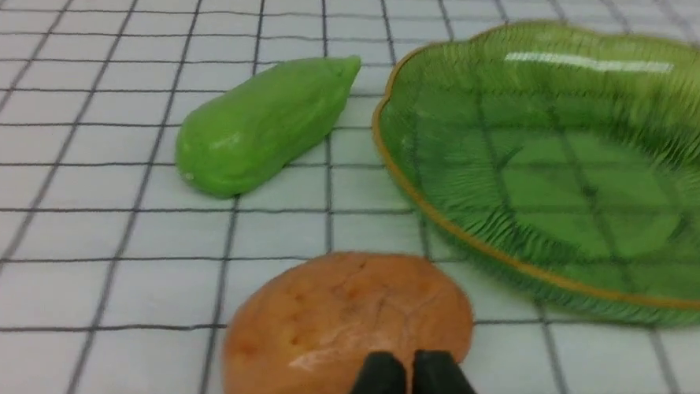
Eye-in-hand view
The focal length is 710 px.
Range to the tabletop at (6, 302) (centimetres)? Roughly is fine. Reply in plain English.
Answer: Roughly 31 cm from the viewpoint.
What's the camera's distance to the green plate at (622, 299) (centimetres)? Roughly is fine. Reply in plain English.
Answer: About 28 cm.
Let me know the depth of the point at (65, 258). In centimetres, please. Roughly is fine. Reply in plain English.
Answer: I'd say 33 cm.
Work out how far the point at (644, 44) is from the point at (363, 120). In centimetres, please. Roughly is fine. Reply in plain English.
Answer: About 18 cm.
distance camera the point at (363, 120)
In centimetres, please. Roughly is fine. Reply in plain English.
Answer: Maybe 44 cm.
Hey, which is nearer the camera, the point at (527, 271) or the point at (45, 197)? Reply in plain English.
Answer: Pretty sure it's the point at (527, 271).
